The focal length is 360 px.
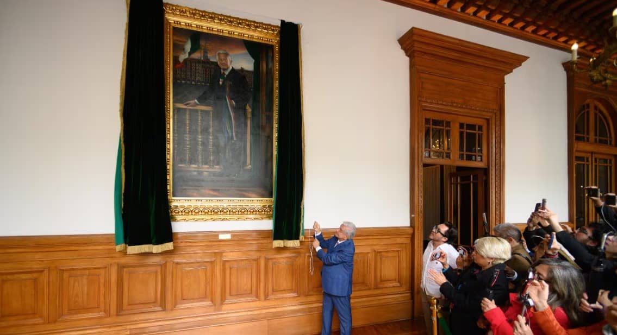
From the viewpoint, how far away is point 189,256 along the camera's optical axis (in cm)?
414

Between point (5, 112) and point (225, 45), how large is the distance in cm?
233

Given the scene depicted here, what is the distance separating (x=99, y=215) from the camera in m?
3.85

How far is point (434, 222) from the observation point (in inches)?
419

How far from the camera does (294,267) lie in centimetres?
463

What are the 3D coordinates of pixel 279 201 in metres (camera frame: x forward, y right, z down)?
(4.40, -0.35, 0.41)

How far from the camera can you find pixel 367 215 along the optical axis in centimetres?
513

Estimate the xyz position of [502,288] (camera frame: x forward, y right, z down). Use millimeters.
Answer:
(2678, 1427, 892)

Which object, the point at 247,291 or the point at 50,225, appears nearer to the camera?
the point at 50,225

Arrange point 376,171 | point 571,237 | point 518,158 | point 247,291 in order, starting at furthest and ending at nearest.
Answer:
1. point 518,158
2. point 376,171
3. point 247,291
4. point 571,237

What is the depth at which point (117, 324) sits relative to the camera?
12.5ft

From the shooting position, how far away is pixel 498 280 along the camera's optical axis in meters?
2.67

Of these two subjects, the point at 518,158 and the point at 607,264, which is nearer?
the point at 607,264

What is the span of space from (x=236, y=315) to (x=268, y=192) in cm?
150

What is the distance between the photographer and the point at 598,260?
244 centimetres

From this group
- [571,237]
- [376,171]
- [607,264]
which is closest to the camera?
[607,264]

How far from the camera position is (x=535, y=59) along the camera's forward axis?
673cm

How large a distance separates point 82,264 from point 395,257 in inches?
153

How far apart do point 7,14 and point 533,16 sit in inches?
280

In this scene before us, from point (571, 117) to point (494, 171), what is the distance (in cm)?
233

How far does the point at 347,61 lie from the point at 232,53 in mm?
1593

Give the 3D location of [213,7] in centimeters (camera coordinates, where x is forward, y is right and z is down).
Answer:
(435, -113, -191)

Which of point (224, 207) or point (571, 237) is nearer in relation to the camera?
point (571, 237)
